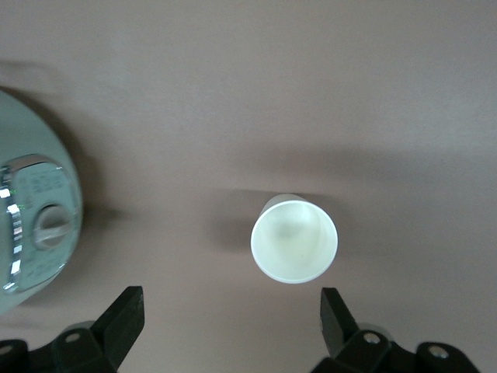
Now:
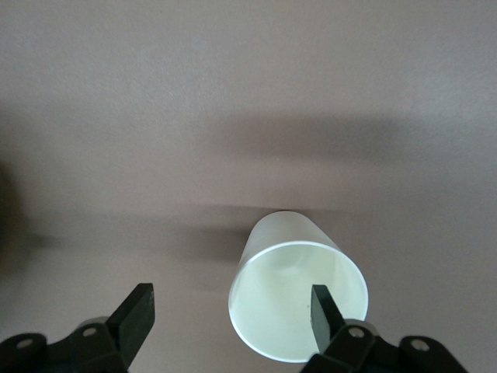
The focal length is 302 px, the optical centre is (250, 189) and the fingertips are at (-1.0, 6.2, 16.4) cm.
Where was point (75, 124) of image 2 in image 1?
[146, 133]
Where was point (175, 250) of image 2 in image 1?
[209, 221]
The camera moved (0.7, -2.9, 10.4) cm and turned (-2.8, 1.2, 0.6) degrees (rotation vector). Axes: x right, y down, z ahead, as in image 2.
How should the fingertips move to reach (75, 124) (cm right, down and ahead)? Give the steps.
Match in image 1: (146, 133)
Lens distortion: small
Without the rotation = (146, 133) rotated by (2.8, -1.2, -0.6) degrees = (137, 118)
Parallax in x = 137 - 75 = 62 px
Pixels from centre = 137 - 250 = -113 px
Depth = (focal length * move right - pixels from centre * move ahead) / parallax = (302 * 0.7 - (-113) * 10.4) / 62 = (211.4 - (-1175.2)) / 62 = 1386.6 / 62 = 22.4 cm
Right of the camera = (x - centre x) * depth / focal length = (75 - 250) * 22.4 / 302 = -13.0 cm
Down from the camera = (y - centre y) * depth / focal length = (124 - 189) * 22.4 / 302 = -4.8 cm
From the fingertips = (right, down, depth) - fingertips = (-13.0, -4.8, 22.4) - (-1.0, 6.2, 16.4) = (-12.0, -11.0, 6.0) cm
Would closing now pinch that exact spot? no
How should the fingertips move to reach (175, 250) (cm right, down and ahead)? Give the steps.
Match in image 1: (209, 221)
Lens distortion: small
Without the rotation = (209, 221) rotated by (2.8, -1.2, -0.6) degrees = (203, 207)
Parallax in y = 207 - 250 = -43 px
Pixels from centre = 207 - 189 = 18 px
Depth = (focal length * move down - pixels from centre * move ahead) / parallax = (302 * (-2.9) - 18 * 10.4) / (-43) = (-875.8 - 187.2) / (-43) = -1063 / (-43) = 24.7 cm
Right of the camera = (x - centre x) * depth / focal length = (175 - 250) * 24.7 / 302 = -6.1 cm
Down from the camera = (y - centre y) * depth / focal length = (250 - 189) * 24.7 / 302 = 5.0 cm
From the fingertips = (right, down, depth) - fingertips = (-6.1, 5.0, 24.7) - (-1.0, 6.2, 16.4) = (-5.1, -1.2, 8.3) cm
Would closing now pinch that exact spot? no
